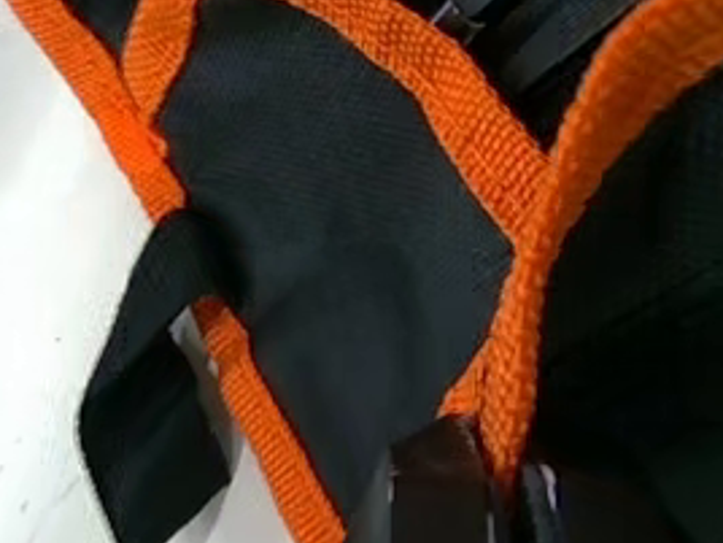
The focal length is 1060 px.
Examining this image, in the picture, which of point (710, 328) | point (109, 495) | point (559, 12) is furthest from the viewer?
point (109, 495)

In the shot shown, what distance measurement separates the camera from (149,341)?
0.164 meters

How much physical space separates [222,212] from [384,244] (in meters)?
0.034

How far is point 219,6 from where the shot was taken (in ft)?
0.521

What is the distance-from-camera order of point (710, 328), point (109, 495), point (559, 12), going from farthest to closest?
point (109, 495) → point (559, 12) → point (710, 328)

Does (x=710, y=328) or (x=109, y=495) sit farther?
(x=109, y=495)

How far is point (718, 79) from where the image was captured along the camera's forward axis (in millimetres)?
93

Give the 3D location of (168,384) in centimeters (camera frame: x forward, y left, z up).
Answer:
(16.9, 3.1, -1.8)

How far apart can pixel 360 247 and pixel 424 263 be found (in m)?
0.013

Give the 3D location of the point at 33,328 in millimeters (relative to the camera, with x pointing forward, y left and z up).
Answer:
(216, 66, -12)

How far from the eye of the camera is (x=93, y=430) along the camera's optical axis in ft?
0.563

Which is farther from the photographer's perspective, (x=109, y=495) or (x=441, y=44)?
(x=109, y=495)

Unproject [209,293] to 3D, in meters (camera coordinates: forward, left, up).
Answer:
(0.161, 0.023, -0.003)

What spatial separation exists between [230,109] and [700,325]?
0.084m

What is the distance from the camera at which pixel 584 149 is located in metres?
0.090

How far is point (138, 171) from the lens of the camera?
6.85 inches

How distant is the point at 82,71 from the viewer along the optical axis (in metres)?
0.181

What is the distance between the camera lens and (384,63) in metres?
0.139

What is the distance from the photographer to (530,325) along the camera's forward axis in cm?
8.4

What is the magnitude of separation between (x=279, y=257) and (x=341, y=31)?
33 mm

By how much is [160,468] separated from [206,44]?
0.066m
